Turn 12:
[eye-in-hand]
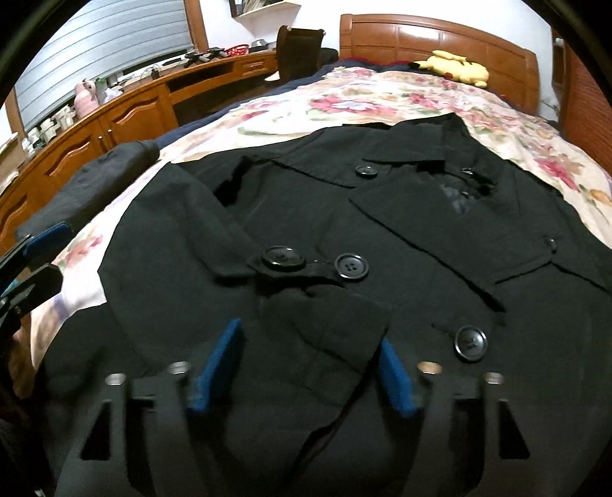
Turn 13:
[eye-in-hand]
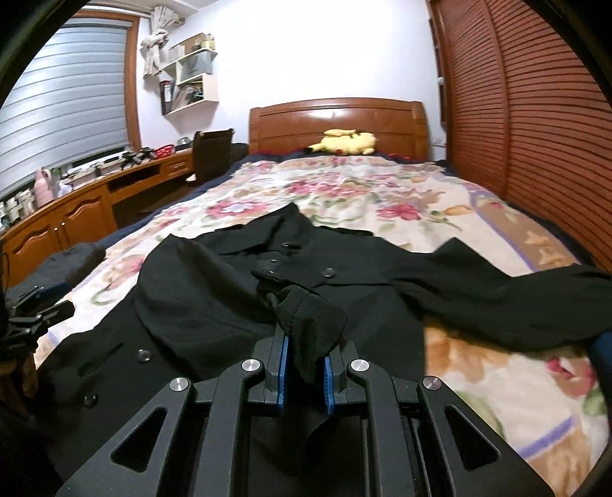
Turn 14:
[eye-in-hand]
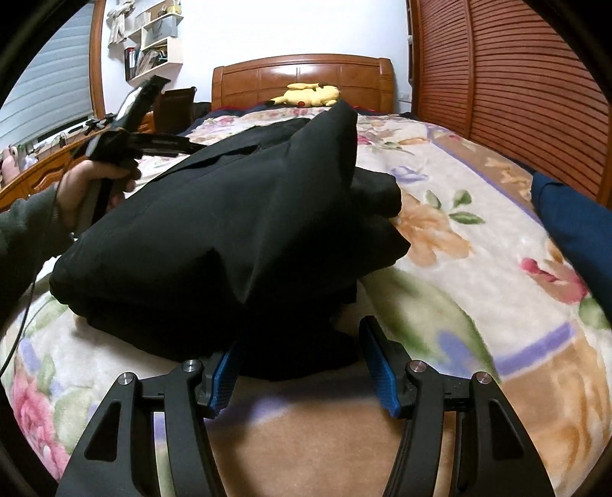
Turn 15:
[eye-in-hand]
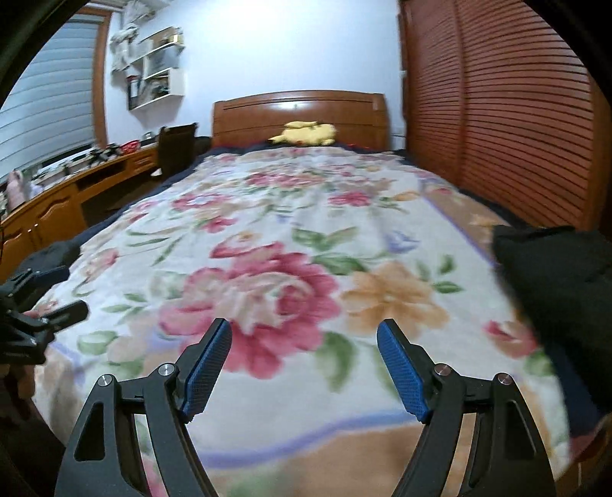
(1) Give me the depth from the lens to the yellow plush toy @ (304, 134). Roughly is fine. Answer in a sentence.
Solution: The photo places the yellow plush toy @ (304, 134) at a depth of 158 centimetres.
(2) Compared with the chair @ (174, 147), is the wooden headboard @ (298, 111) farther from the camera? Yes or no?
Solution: Yes
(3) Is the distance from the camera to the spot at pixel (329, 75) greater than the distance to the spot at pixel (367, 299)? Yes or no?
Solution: Yes
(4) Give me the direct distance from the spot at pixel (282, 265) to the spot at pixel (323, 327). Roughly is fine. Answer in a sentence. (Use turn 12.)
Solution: The segment joining the spot at pixel (282, 265) and the spot at pixel (323, 327) has a length of 5 centimetres.
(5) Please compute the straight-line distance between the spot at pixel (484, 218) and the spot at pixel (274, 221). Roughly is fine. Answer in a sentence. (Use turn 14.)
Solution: Taking depth into account, the spot at pixel (484, 218) and the spot at pixel (274, 221) are 22 centimetres apart.
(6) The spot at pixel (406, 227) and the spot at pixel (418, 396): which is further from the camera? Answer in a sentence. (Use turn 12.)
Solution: Of the pair the spot at pixel (406, 227) and the spot at pixel (418, 396), the one farther out is the spot at pixel (406, 227).
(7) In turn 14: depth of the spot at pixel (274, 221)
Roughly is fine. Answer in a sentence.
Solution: The range from the camera to the spot at pixel (274, 221) is 8 centimetres.
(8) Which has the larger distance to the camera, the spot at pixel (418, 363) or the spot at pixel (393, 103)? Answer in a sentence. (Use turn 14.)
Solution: Between the spot at pixel (418, 363) and the spot at pixel (393, 103), the more distant from the lens is the spot at pixel (393, 103).
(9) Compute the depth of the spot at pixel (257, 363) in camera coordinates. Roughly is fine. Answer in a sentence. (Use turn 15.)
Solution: The spot at pixel (257, 363) is at a depth of 26 centimetres.
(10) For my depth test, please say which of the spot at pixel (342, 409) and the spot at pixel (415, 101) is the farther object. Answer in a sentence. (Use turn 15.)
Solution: Of the spot at pixel (342, 409) and the spot at pixel (415, 101), the one farther from the camera is the spot at pixel (415, 101).
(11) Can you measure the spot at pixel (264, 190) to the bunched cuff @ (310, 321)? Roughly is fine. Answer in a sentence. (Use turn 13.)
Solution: The bunched cuff @ (310, 321) lies at a distance from the spot at pixel (264, 190) of about 92 centimetres.
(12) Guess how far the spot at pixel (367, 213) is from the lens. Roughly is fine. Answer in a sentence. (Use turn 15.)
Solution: The distance between the lens and the spot at pixel (367, 213) is 63 centimetres.
